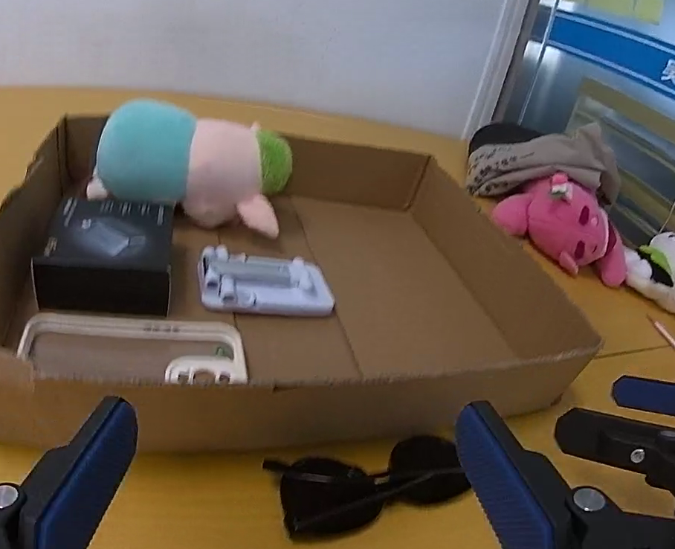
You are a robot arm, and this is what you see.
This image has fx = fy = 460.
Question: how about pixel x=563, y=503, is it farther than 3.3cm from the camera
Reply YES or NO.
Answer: YES

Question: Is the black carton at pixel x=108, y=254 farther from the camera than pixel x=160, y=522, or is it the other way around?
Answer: The black carton at pixel x=108, y=254

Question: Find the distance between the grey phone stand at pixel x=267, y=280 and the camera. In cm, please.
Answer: Roughly 35.9cm

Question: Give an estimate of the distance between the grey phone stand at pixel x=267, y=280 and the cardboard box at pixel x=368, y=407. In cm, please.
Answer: Roughly 15.5cm

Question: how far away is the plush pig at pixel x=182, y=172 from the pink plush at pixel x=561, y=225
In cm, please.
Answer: Roughly 49.4cm

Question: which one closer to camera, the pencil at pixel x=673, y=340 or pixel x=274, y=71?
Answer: The pencil at pixel x=673, y=340

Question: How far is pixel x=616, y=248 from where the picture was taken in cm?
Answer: Roughly 60.7cm

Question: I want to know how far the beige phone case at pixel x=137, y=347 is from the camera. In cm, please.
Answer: Roughly 28.2cm

